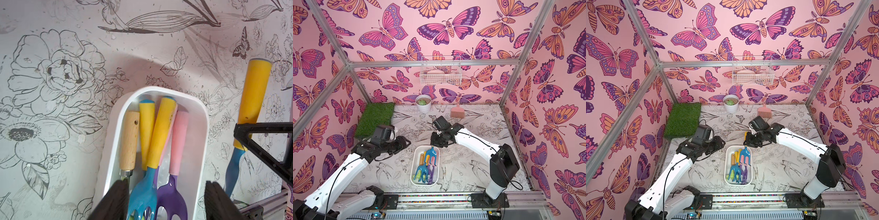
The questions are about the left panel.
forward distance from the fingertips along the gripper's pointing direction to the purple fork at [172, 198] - 0.12 m
